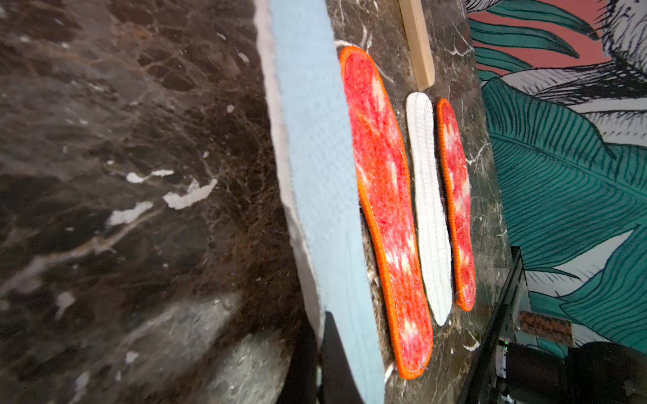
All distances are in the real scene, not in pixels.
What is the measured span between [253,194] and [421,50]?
9.64 inches

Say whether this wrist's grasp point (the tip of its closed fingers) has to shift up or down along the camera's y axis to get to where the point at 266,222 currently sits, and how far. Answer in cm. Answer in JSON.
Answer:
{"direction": "up", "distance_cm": 3.8}

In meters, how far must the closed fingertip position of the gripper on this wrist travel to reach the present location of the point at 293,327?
0.031

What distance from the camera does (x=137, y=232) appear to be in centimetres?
8.3

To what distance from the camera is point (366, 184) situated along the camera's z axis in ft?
0.535

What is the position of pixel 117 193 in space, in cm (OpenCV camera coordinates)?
(-7.1, -0.1, 8.0)

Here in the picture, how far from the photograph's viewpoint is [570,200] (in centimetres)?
44.7

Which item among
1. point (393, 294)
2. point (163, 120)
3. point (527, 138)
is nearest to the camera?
point (163, 120)

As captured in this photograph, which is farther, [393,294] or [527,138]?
[527,138]

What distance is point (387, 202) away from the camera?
179mm

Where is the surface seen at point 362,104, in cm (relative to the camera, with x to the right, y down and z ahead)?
(3.3, -6.4, 17.0)

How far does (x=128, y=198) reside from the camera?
8.2 cm

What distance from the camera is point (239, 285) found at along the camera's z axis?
0.341 ft

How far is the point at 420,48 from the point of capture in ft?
0.805

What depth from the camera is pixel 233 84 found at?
0.112 meters

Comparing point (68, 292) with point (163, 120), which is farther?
point (163, 120)

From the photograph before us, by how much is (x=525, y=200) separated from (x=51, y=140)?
2.258 feet

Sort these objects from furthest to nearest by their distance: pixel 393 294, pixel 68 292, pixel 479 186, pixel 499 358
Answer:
1. pixel 479 186
2. pixel 499 358
3. pixel 393 294
4. pixel 68 292

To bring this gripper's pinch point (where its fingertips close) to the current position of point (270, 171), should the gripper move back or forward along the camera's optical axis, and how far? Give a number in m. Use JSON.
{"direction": "forward", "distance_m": 0.025}

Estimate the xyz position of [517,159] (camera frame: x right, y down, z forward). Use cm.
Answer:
(43.7, -7.3, 49.5)

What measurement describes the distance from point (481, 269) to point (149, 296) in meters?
0.400

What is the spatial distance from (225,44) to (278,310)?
0.127 metres

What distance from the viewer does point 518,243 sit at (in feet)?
1.717

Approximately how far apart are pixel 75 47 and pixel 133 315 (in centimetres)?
8.9

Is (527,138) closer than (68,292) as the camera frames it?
No

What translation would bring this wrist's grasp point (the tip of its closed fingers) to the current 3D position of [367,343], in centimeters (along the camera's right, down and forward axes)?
(3.2, 4.0, 5.3)

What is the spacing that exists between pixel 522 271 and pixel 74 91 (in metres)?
0.724
